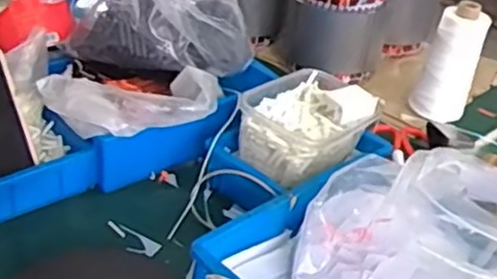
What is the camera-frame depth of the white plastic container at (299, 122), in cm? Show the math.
Opposite edges: (240, 114), (378, 114)
Physical size parallel to the image plane ≈ 16.8 cm
Size in pixels = 378 - 240 = 138 px
Focal length ≈ 680 px
Distance from the camera = focal length * physical size / size in pixels = 680 * 16.8 / 138 = 82.8 cm
